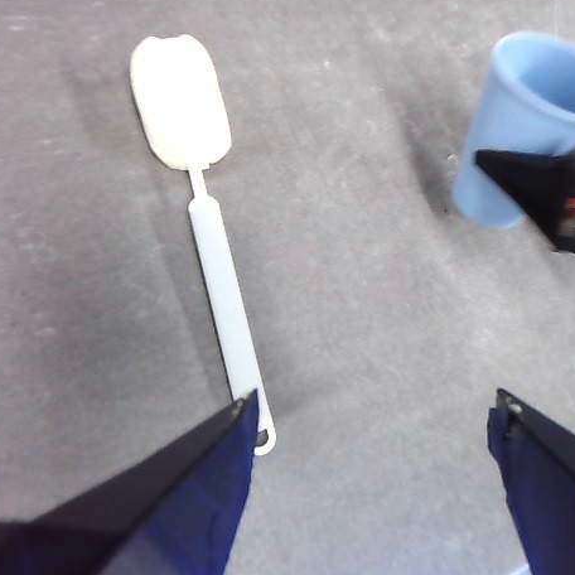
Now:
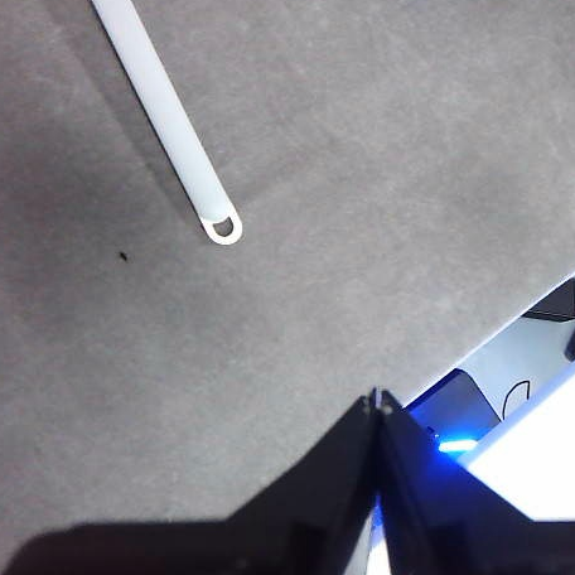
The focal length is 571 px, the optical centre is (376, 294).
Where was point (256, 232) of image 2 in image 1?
[287, 445]
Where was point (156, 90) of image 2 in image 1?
[230, 310]
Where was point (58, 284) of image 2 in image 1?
[98, 473]
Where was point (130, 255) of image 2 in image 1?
hidden
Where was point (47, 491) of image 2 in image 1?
out of view
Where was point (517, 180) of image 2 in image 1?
hidden
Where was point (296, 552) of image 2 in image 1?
on the gripper
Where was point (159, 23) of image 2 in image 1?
[243, 251]
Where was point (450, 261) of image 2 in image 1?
[464, 499]
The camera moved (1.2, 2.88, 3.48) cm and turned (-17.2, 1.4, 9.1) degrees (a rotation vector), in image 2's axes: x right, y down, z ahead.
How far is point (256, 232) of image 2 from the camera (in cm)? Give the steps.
Match in image 1: (287, 445)
Lens distortion: small
Corrected for the turn = (287, 445) rotated by (17.2, -1.4, -9.1) degrees = (287, 284)
Disparity in y = 284 - 232 = 52 px
Pixels from centre = 284 - 294 = -10 px
Depth = (focal length * move down - pixels from centre * move ahead) / disparity = (571 * 2.88 - (-10) * 3.48) / 52 = (1644.48 - (-34.8)) / 52 = 1679.28 / 52 = 32.3 cm
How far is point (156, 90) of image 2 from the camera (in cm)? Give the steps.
Match in image 1: (230, 310)
Lens distortion: small
Corrected for the turn = (230, 310) rotated by (17.2, -1.4, -9.1) degrees = (201, 160)
Disparity in y = 160 - 90 = 70 px
Pixels from centre = 160 - 294 = -134 px
Depth = (focal length * move down - pixels from centre * move ahead) / disparity = (571 * 2.88 - (-134) * 3.48) / 70 = (1644.48 - (-466.32)) / 70 = 2110.8 / 70 = 30.2 cm
